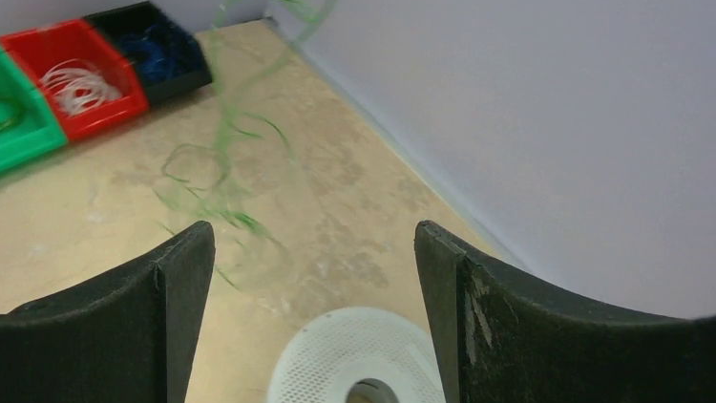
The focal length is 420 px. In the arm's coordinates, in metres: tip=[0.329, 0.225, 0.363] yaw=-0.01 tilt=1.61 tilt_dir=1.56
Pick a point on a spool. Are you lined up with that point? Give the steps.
Spool: at (357, 361)
Going straight down, the gripper lands: below the image
Error right in the image ≈ 0.095 m
Error up in the image ≈ 0.052 m
Image right, in the arm's axes = (cos(yaw), sin(yaw)) = (cos(-0.01), sin(-0.01)) = (1.000, -0.010)
Image up, in the arm's axes = (-sin(yaw), cos(yaw)) = (0.010, 1.000)
Move = error right × image right + error up × image up = 0.095 × (1.000, -0.010) + 0.052 × (0.010, 1.000) = (0.096, 0.051) m
Target = tip + move = (0.329, 0.225) + (0.096, 0.051) = (0.425, 0.276) m
Length of the move = √(0.096² + 0.051²) = 0.109 m
Lined up (within 0.02 m)? 0.109 ≥ 0.02, so no
